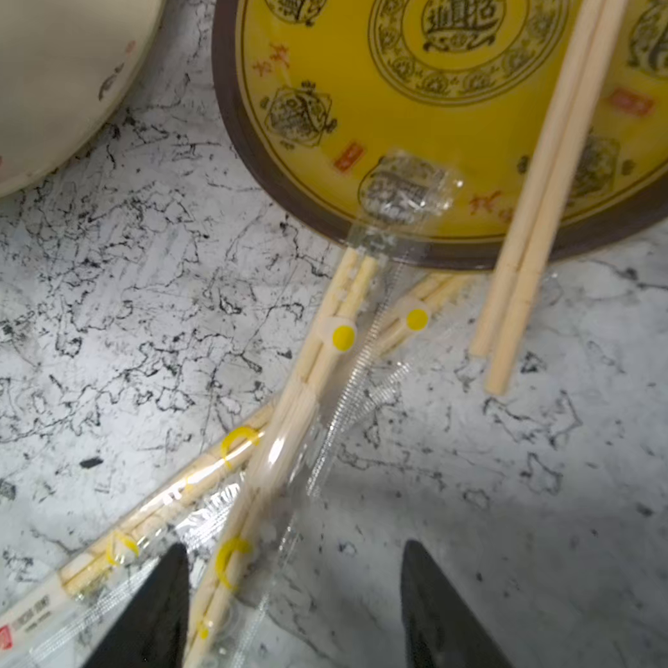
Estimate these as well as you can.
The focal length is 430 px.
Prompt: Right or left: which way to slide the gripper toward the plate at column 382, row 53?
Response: I'd say right.

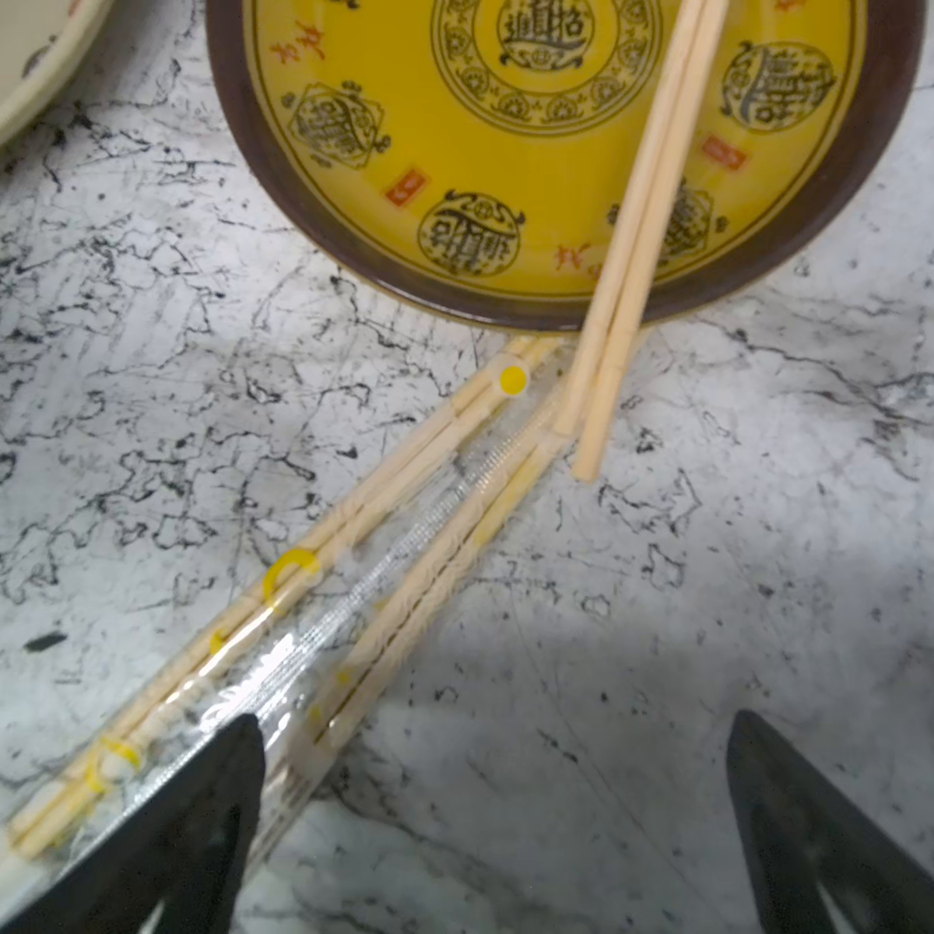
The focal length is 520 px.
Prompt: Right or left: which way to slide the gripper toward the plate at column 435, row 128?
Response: I'd say left.

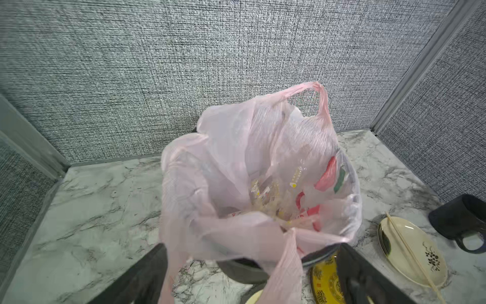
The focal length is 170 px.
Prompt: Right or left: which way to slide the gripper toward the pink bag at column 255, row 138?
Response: I'd say right.

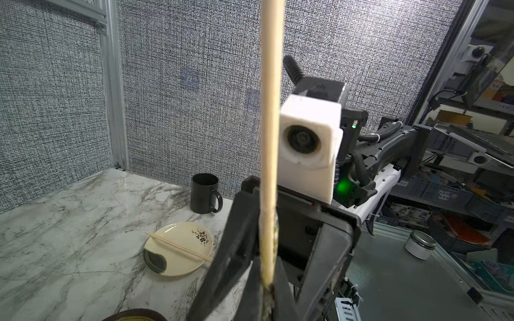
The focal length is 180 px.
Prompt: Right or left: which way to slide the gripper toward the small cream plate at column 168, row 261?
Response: I'd say left.

